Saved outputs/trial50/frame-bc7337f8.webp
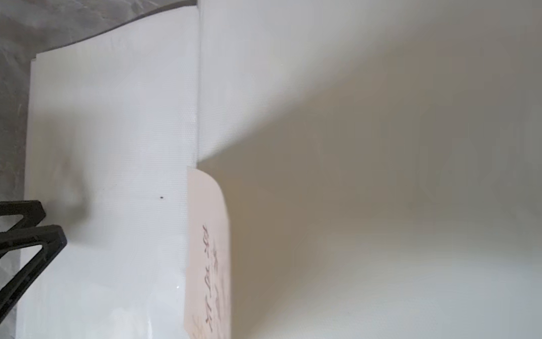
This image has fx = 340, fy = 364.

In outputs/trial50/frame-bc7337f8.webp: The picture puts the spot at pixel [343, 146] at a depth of 18.2 cm.
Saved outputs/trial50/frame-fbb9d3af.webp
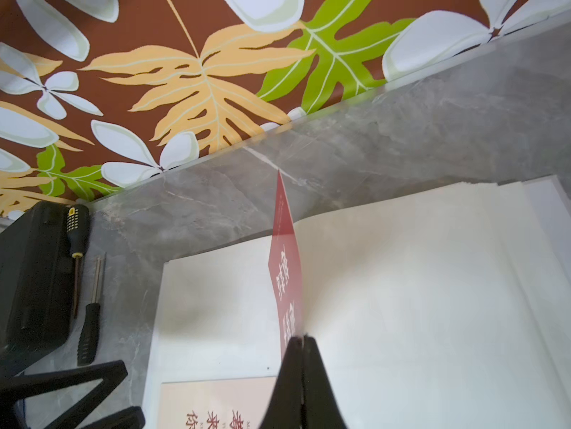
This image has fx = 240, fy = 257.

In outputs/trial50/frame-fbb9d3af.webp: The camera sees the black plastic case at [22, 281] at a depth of 36.6 cm.
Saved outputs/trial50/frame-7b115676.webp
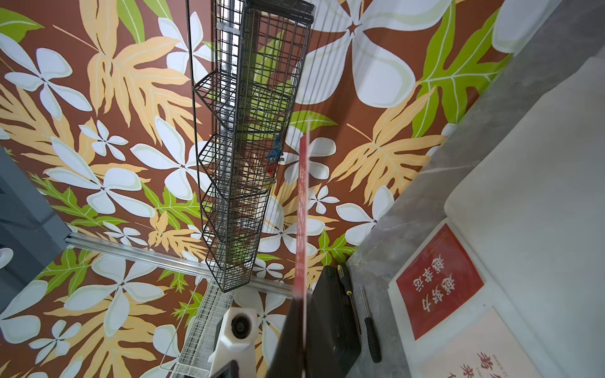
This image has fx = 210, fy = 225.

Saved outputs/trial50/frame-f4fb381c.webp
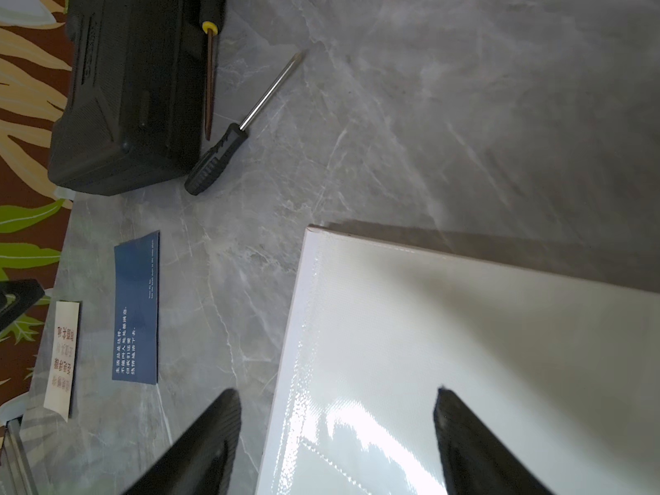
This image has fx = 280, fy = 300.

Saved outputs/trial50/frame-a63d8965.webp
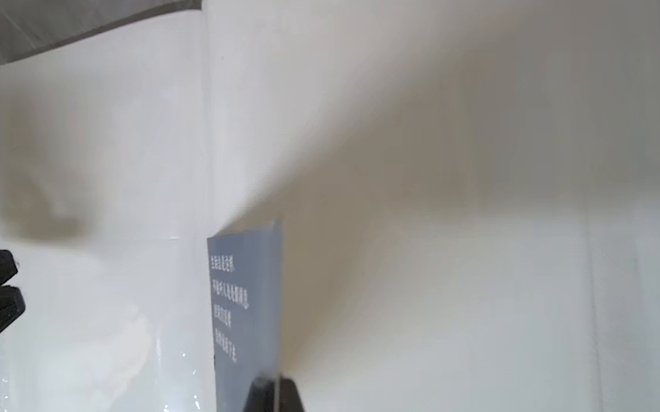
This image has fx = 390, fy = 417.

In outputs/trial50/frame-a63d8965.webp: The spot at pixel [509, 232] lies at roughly 17.7 cm from the camera.
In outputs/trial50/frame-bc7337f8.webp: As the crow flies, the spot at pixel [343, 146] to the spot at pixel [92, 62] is 20.7 cm.
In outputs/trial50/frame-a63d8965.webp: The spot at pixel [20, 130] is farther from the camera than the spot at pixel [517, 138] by 6.4 cm.
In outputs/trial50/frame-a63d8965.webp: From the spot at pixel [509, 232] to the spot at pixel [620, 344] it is 5.2 cm.
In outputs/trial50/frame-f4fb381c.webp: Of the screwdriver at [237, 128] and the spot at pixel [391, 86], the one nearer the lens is the spot at pixel [391, 86].
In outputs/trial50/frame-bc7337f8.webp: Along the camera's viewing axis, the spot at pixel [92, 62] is 25.7 cm out.
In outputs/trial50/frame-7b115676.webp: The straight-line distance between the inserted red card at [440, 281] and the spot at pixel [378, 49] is 33.4 cm.
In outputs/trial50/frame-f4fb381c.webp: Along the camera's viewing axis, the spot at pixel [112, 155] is 23.3 cm out.
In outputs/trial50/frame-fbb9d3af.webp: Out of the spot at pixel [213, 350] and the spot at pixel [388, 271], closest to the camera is the spot at pixel [388, 271].
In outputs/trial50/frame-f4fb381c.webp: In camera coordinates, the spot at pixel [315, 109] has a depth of 20.0 cm.
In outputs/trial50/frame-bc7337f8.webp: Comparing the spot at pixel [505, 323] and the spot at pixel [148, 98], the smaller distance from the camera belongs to the spot at pixel [505, 323].
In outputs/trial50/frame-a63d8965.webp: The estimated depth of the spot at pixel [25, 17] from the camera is 25.0 cm.
